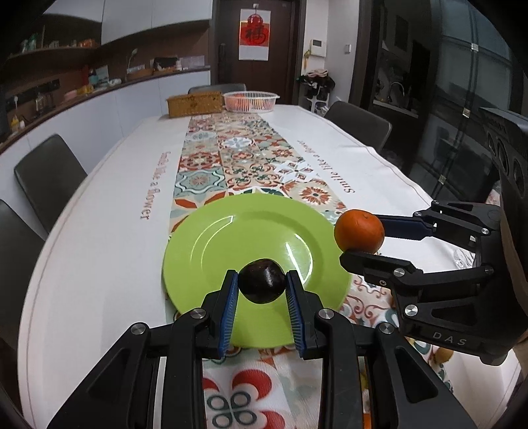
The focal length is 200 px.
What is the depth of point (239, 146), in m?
0.500
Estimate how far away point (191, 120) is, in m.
0.724
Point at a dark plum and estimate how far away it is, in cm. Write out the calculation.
Position in the image: (262, 285)
Endpoints: (243, 295), (281, 267)
Size in the image = √((281 − 243)² + (295 − 267)²) = 47 px
True size ≈ 2.7 cm
Distance = focal length × true size ÷ size in the image = 200 × 2.7 ÷ 47 = 11.5 cm
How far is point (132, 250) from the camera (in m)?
0.241
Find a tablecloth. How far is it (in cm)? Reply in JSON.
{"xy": [109, 231], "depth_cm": 26.4}
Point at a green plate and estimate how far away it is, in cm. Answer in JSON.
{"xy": [211, 244], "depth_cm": 24.8}
